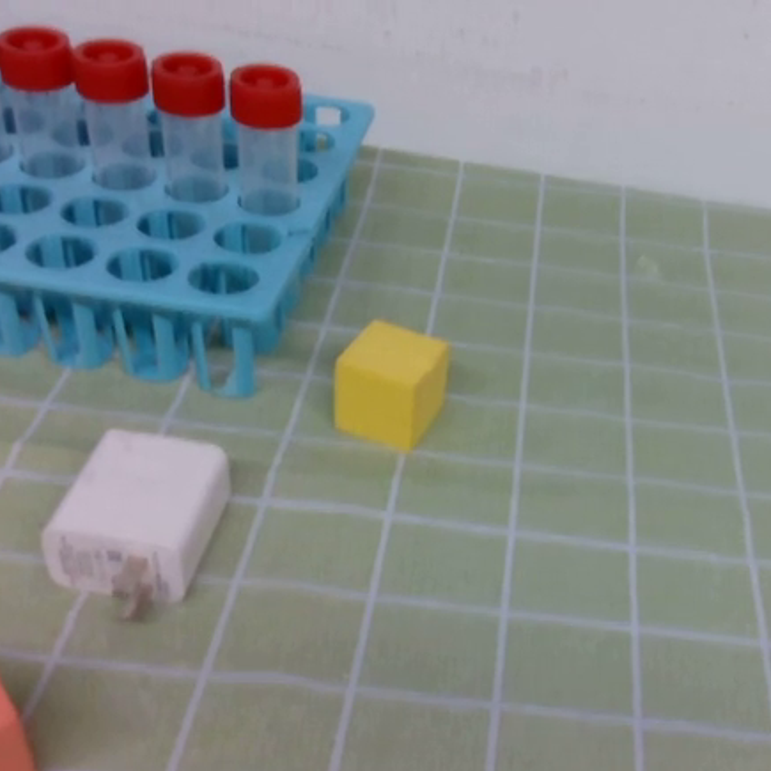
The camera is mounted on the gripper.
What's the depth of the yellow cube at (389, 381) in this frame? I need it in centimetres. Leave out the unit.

42.6

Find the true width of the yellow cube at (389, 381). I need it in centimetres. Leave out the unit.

4.9

